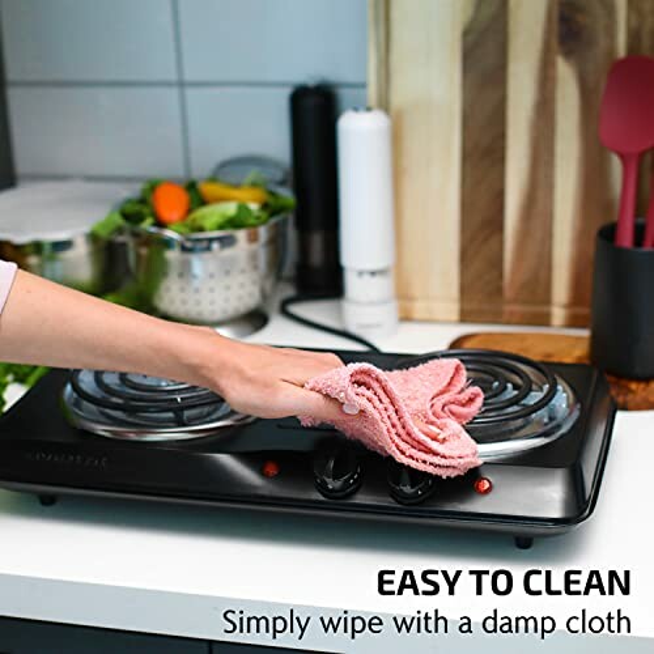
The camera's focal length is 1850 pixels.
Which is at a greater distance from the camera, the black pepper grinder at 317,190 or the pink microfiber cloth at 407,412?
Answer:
the black pepper grinder
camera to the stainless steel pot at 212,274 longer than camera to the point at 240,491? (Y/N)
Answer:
Y
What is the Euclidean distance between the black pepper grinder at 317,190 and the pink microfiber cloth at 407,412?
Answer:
51.9cm
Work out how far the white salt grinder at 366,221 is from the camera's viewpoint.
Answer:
181.5cm
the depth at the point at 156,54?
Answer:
198.6cm
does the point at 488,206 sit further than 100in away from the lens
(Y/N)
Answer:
N
